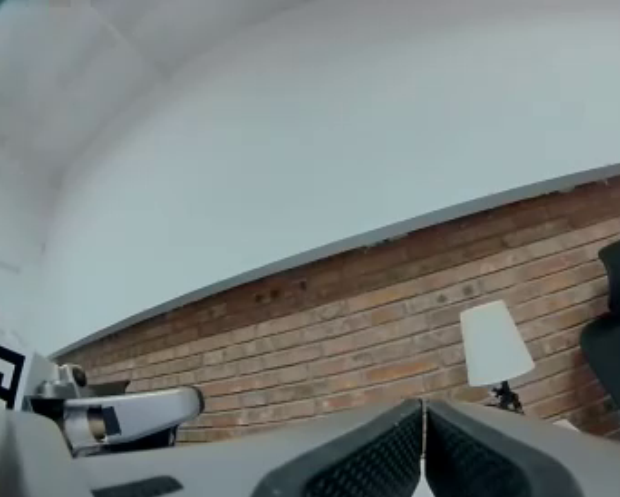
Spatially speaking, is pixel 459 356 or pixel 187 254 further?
pixel 187 254

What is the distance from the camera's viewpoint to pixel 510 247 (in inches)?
26.75

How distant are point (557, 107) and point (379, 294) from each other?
876mm

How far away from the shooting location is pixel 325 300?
93.6 cm

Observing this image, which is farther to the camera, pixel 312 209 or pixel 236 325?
pixel 236 325

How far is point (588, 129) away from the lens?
525mm

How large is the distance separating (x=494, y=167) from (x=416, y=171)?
0.23 metres

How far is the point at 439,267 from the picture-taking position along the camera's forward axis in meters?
0.78

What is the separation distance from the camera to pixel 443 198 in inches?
27.49

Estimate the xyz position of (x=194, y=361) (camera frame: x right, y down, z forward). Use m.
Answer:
(-0.508, 0.457, 1.161)

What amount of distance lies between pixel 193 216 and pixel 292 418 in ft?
2.77

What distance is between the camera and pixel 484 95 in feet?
2.42

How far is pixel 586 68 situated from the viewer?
1.882ft

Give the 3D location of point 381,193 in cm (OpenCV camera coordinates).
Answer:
(20.5, -16.8, 79.7)

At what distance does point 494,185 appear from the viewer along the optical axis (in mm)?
634

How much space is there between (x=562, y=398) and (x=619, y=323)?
10.78 inches

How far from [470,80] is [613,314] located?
3.003ft

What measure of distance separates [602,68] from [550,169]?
24.28 inches

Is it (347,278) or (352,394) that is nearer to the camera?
(352,394)

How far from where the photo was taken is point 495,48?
782mm

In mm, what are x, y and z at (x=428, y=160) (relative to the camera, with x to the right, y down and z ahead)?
(340, -275, 757)
